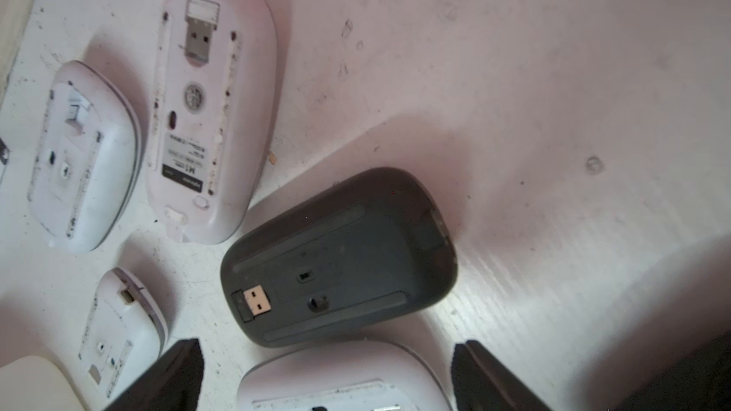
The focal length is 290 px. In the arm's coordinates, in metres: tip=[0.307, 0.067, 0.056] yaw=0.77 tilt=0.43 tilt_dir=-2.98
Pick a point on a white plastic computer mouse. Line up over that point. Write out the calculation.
White plastic computer mouse: pixel (354, 395)
Spot straight below the gripper: (357, 309)
Error right in the image: about -0.001 m
Error up in the image: about -0.043 m
Image right, in the arm's axes = (cos(yaw), sin(yaw)) = (cos(0.77), sin(0.77)) = (0.718, 0.696)
Image up, in the arm's axes = (-sin(yaw), cos(yaw)) = (-0.696, 0.718)
Move = error right * image right + error up * image up = -0.001 * (0.718, 0.696) + (-0.043) * (-0.696, 0.718) = (0.029, -0.032) m
Goal = tip + move = (0.307, 0.067) + (0.029, -0.032) = (0.336, 0.035) m
Length of the move = sqrt(0.029^2 + (-0.032)^2) = 0.043 m
Lined up to begin with (within 0.02 m)? 0.043 >= 0.02, so no
